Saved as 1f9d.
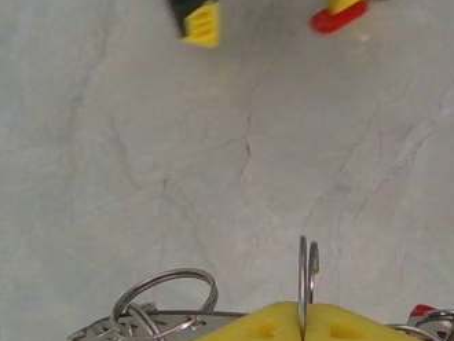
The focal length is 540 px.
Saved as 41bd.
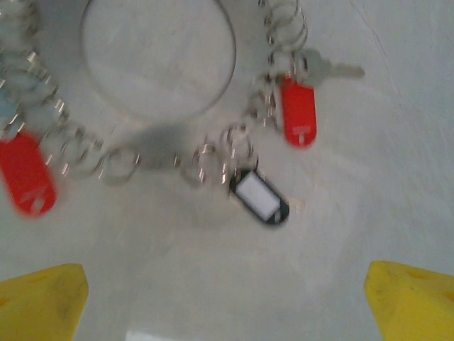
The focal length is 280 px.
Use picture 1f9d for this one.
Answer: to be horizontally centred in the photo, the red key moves left.
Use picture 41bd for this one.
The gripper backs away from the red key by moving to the right.
